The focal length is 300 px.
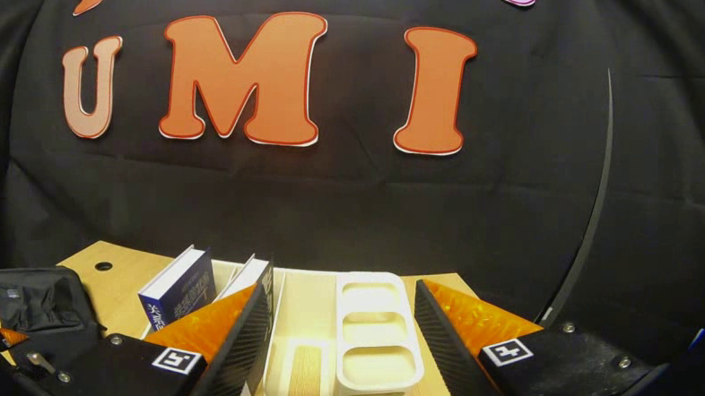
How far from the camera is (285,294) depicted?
432 mm

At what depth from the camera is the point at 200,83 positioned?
1.592ft

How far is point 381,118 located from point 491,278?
0.576 meters

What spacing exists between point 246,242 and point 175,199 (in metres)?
0.210

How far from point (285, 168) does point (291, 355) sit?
15.97 inches

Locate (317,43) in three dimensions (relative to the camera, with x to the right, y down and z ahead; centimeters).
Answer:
(-6.2, -33.2, 47.2)

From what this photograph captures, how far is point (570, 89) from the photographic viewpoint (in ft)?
1.723

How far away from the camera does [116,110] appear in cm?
48.8

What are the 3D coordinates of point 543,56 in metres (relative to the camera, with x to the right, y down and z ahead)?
(0.471, -0.360, 0.495)

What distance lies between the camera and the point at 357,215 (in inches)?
24.66

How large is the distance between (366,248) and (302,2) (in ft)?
2.062

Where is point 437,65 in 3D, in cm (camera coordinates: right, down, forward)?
(17.4, -29.1, 49.8)

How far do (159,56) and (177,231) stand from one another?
1.604 feet

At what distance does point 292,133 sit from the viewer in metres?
0.540

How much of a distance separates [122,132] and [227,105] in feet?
1.007

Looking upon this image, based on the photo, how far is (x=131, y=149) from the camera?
533mm

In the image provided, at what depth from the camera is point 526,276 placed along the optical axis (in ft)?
2.365

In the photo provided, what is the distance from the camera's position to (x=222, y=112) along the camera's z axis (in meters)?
0.514

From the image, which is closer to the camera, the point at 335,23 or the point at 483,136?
the point at 335,23

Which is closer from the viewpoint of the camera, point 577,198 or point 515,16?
point 515,16

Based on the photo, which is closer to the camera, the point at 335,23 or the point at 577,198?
the point at 335,23
